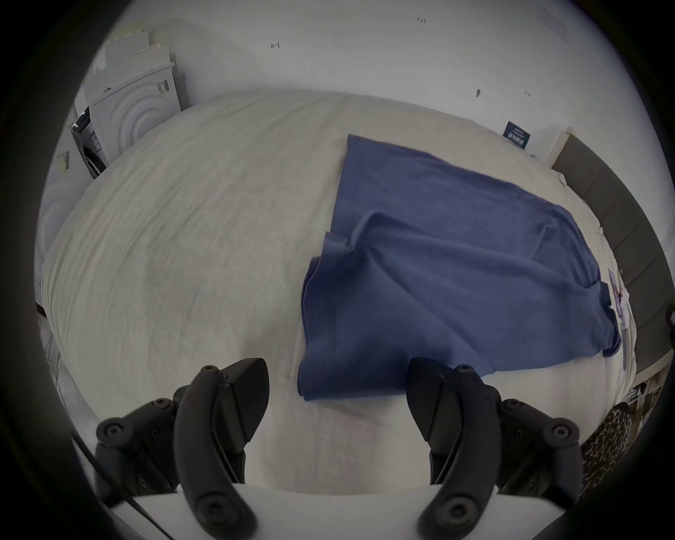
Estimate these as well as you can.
Depth of pixel (354, 172) from the viewer? [cm] Reply in plain English.
Answer:
In this image, the depth of pixel (354, 172) is roughly 23.4 cm.
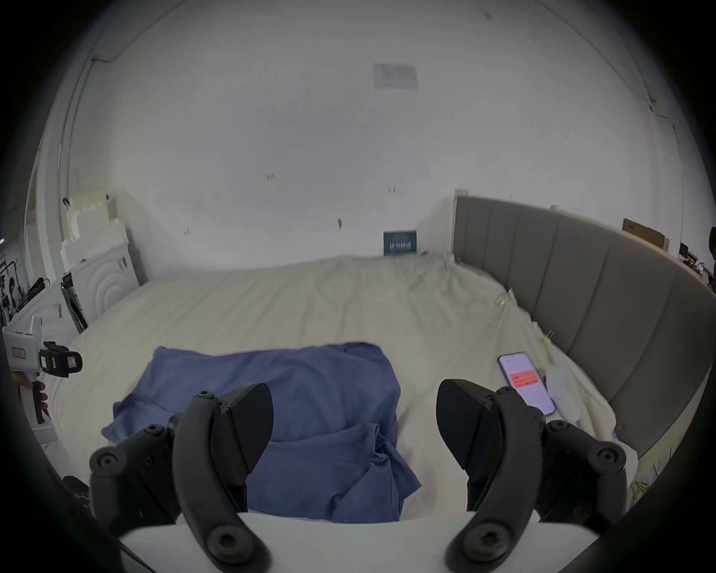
Depth of pixel (535, 283) from the viewer? [cm] Reply in plain English.
Answer:
In this image, the depth of pixel (535, 283) is roughly 42.9 cm.
